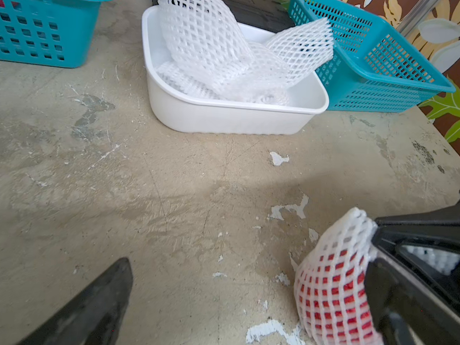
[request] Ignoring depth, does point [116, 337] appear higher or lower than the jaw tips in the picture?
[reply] Lower.
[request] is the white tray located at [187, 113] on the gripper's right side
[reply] No.
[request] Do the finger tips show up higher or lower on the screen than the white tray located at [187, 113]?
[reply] Lower.
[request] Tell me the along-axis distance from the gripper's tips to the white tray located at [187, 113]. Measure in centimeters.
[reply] About 16.7cm.
